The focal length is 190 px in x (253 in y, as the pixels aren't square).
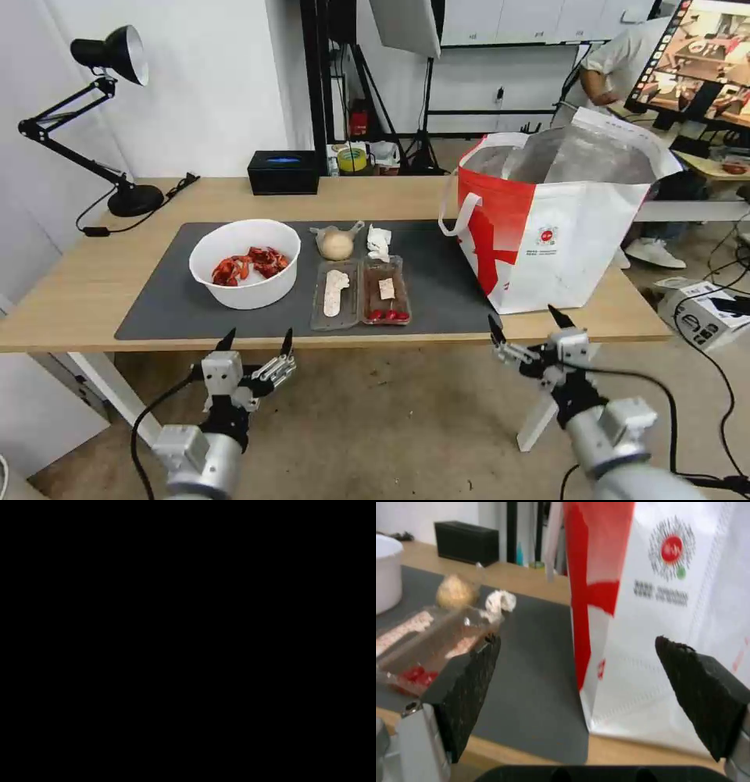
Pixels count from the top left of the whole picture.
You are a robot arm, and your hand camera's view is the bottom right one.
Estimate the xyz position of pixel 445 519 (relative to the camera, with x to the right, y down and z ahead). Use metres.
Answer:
(-0.520, -0.406, 0.828)

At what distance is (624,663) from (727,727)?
0.16m

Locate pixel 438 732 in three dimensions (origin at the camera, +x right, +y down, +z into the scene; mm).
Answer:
(-50, 27, 75)

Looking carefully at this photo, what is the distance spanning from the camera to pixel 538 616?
1.657 feet

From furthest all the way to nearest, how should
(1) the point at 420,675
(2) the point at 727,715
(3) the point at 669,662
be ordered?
(1) the point at 420,675 → (3) the point at 669,662 → (2) the point at 727,715

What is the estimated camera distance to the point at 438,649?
0.35 meters

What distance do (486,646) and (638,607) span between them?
168mm

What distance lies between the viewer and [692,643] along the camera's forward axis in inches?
8.49

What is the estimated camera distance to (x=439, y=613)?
1.363ft

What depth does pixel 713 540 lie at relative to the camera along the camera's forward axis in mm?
186

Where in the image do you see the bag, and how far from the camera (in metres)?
[648,619], 0.216 metres

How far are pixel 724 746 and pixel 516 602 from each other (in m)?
0.53

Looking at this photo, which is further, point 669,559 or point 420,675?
point 420,675

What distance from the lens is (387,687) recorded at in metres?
0.28

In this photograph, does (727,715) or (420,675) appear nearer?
(727,715)

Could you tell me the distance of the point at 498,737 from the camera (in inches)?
9.91

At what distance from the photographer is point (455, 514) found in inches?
32.01

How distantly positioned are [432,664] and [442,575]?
1.315ft
